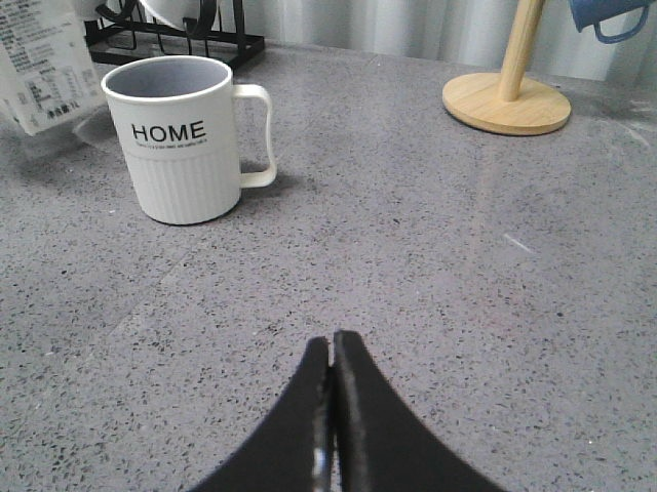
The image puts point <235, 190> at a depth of 36.8 centimetres.
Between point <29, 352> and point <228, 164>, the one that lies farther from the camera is point <228, 164>.
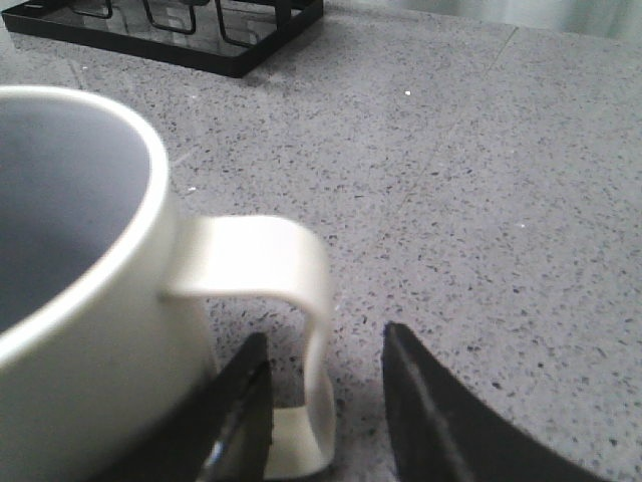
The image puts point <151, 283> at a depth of 6.1 centimetres.
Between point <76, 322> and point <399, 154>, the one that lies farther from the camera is point <399, 154>.
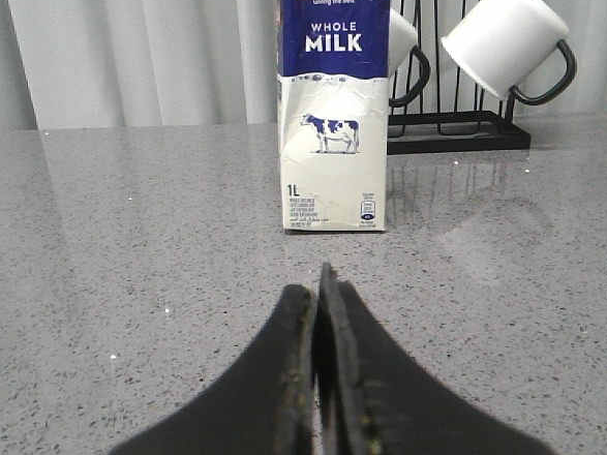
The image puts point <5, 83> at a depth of 70.3 centimetres.
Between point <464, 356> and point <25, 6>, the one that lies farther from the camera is point <25, 6>.
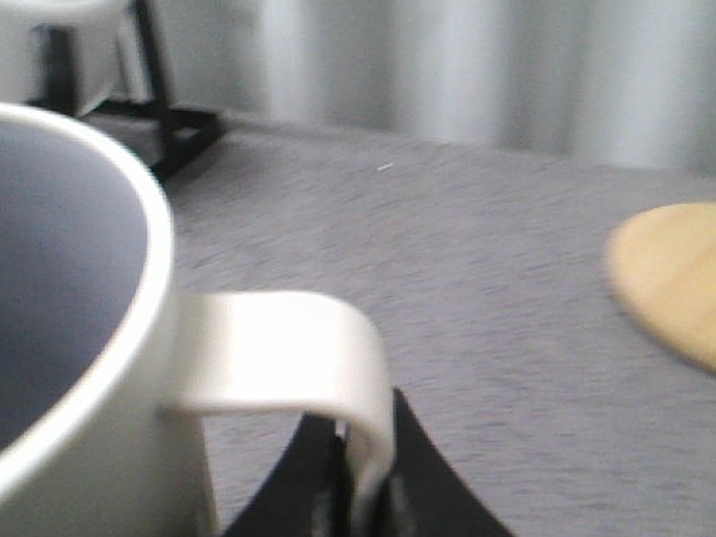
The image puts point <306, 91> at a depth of 50.0 centimetres.
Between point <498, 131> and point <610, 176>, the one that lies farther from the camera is point <498, 131>.
